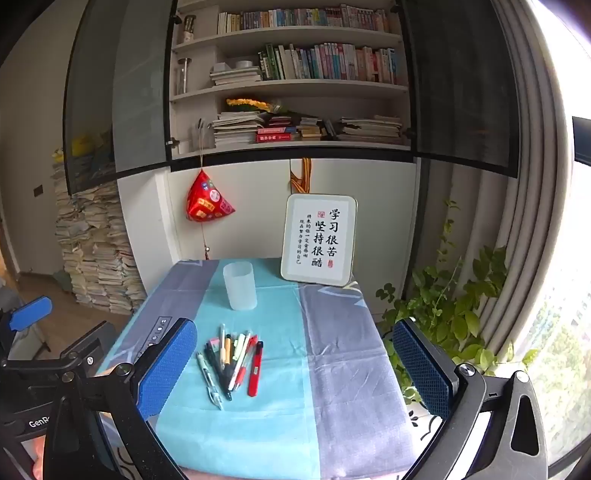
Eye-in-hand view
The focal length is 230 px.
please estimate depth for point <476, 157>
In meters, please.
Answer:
approximately 0.508 m
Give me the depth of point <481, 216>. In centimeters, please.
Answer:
approximately 55.7 cm
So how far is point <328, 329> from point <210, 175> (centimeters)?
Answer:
approximately 72.5 cm
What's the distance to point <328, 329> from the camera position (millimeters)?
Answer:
approximately 456 mm
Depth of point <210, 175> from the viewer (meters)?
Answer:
approximately 0.859 m
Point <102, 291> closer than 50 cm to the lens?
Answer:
no
